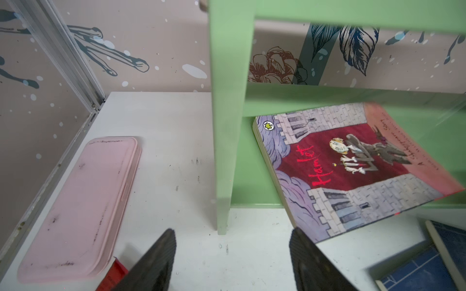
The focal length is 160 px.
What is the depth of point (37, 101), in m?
0.316
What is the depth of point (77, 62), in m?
0.377
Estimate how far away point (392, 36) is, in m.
0.422
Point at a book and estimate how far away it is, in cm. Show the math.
Location: (352, 172)
Endpoints: (339, 105), (379, 219)
Size in pixels = sqrt((379 - 339)**2 + (219 - 105)**2) = 121 px
Real size ~ 13.4 cm
Distance from the camera = focal length * real size / size in pixels = 160 * 13.4 / 121 = 17.7 cm
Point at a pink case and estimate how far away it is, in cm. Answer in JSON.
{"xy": [70, 250], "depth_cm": 20.2}
